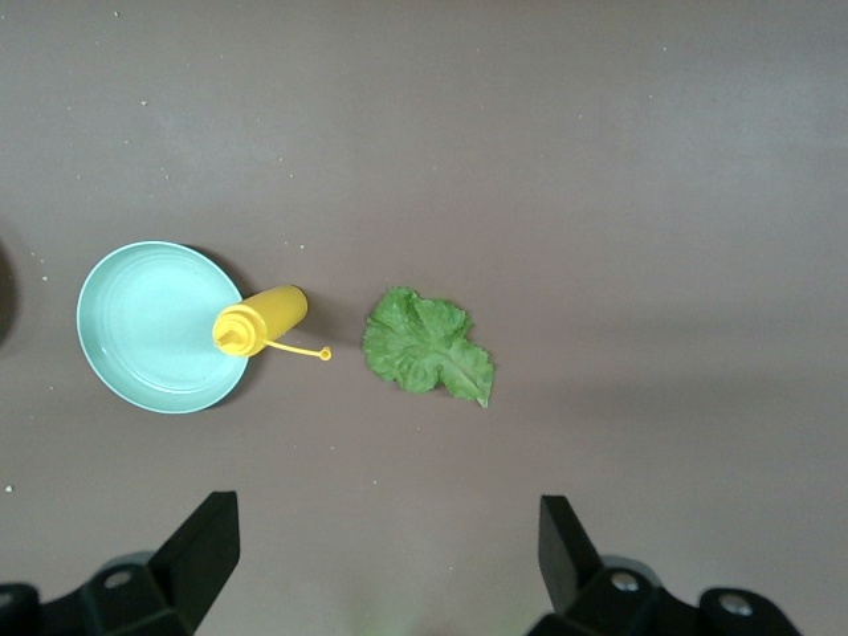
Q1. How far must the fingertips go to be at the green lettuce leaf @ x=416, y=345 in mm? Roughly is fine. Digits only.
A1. 411

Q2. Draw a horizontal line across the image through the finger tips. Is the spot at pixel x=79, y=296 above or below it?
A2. above

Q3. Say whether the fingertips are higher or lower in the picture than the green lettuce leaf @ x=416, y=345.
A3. lower

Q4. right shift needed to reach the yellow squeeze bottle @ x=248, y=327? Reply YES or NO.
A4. NO

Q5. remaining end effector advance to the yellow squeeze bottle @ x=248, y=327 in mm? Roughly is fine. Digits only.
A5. 277

